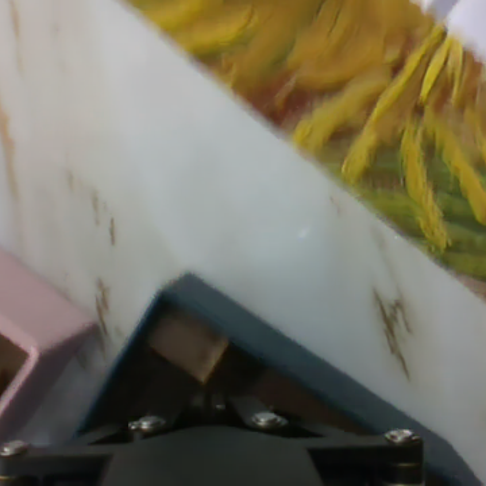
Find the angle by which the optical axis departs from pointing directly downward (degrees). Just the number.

3

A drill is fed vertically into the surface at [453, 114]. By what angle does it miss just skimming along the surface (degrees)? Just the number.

87

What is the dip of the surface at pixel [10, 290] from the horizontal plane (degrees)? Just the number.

90

